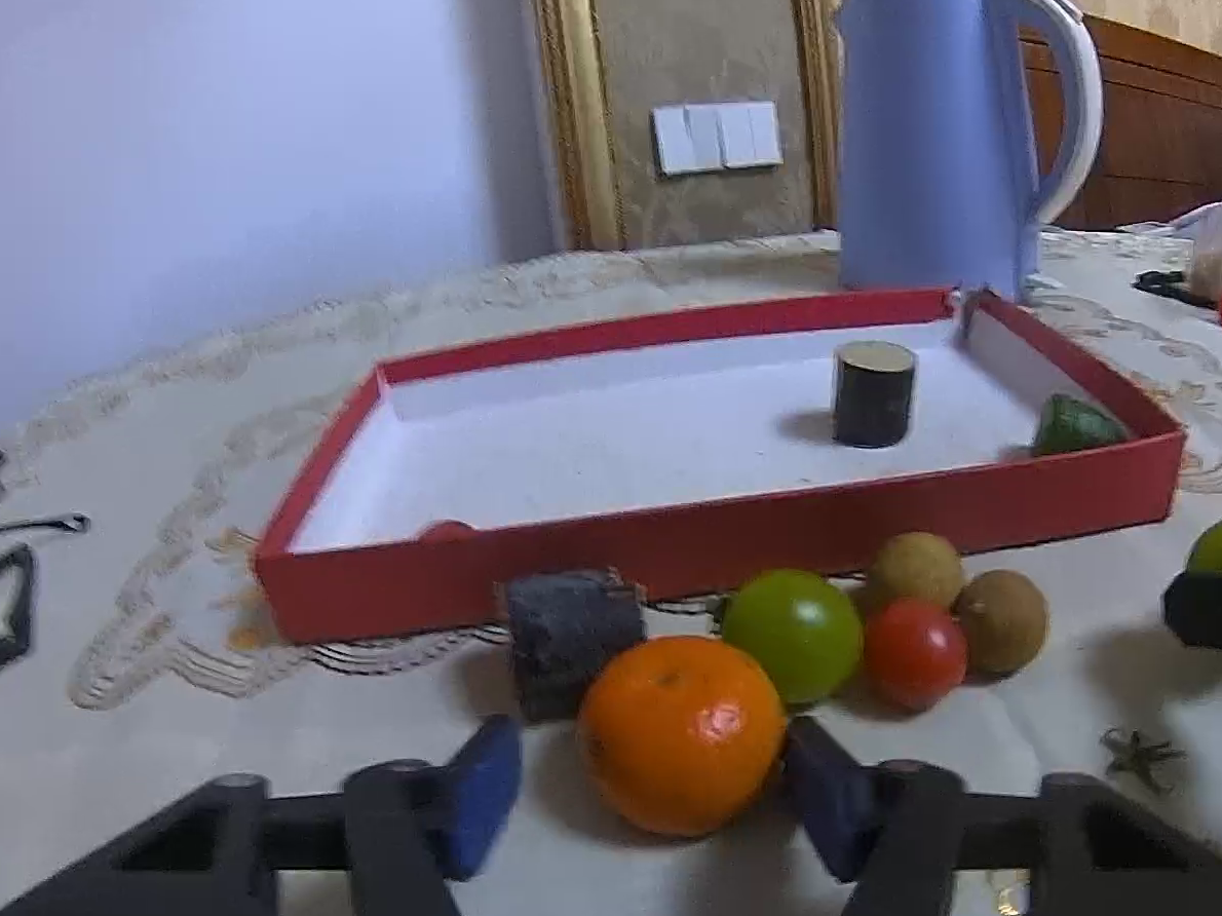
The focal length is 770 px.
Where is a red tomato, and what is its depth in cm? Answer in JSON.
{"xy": [915, 643], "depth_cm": 17.5}
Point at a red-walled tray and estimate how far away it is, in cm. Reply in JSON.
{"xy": [663, 449], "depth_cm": 31.6}
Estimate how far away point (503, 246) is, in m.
0.98
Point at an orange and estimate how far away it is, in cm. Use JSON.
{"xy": [681, 722], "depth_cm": 14.8}
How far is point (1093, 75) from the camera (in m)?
0.35
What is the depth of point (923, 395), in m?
0.34
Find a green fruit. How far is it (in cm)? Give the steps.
Position in the image: (789, 620)
Edge pixels: (749, 581), (845, 679)
Size in pixels = √((845 - 749)² + (679 - 581)²) = 137 px
Real size ≈ 3.3 cm
Distance = focal length · real size / size in pixels = 770 · 3.3 / 137 = 18.5 cm
